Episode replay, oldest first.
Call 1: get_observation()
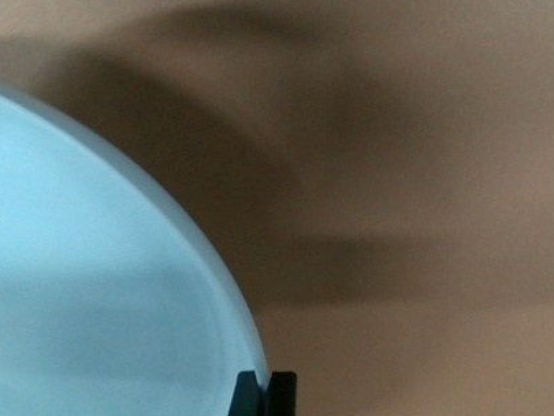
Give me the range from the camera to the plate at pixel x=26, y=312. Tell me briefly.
Depth: 181 millimeters.
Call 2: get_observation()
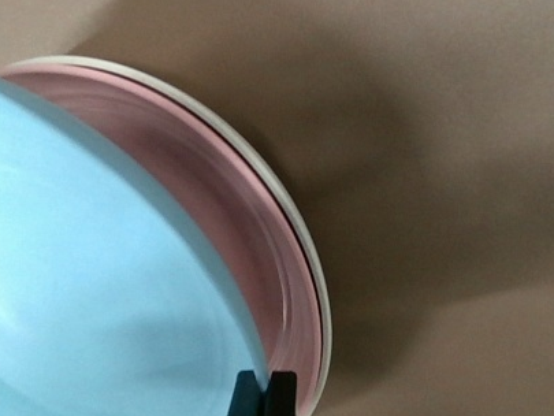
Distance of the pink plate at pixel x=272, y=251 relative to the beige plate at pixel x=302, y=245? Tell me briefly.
Around 14 millimeters.
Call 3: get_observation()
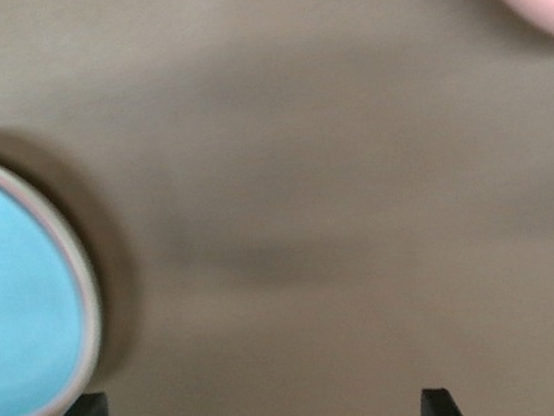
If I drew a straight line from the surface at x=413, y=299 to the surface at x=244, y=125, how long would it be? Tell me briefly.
136 millimeters
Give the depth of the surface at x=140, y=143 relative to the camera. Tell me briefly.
310 millimeters.
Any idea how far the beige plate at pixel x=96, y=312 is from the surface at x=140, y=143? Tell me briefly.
Best guess: 101 millimeters.
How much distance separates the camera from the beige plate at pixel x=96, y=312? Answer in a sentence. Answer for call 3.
The camera is 310 millimeters from the beige plate at pixel x=96, y=312.
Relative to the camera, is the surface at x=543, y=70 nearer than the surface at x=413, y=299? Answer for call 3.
Yes
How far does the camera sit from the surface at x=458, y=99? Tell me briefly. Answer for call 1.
Close to 171 millimeters.
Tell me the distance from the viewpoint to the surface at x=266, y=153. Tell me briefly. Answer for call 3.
Approximately 292 millimeters.
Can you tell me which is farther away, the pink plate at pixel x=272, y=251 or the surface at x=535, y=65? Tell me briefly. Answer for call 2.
The pink plate at pixel x=272, y=251 is further away.
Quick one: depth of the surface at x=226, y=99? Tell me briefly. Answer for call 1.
Depth: 190 millimeters.
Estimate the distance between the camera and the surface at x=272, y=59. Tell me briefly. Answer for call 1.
Depth: 179 millimeters.
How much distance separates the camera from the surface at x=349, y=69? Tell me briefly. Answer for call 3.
Approximately 266 millimeters.
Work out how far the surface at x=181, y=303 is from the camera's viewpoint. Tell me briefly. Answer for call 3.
Roughly 338 millimeters from the viewpoint.
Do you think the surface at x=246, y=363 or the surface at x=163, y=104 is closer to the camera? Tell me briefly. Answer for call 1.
Pretty sure it's the surface at x=246, y=363.
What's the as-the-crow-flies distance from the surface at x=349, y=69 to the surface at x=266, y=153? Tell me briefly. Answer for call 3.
I'd say 64 millimeters.
